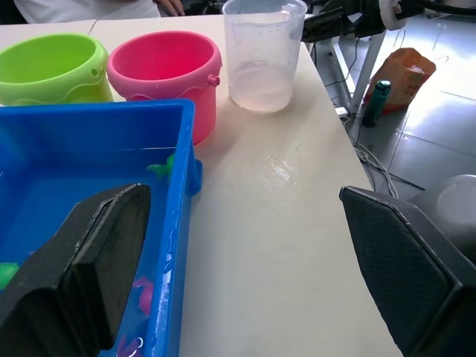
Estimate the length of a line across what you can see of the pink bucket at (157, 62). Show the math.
Real span ≈ 12.0 cm
Edges: (125, 42), (215, 99)
Span in pixels = sqrt((215 - 125)^2 + (99 - 42)^2) = 107 px
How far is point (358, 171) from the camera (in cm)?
32.0
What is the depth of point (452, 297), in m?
0.054
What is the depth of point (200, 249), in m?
0.259
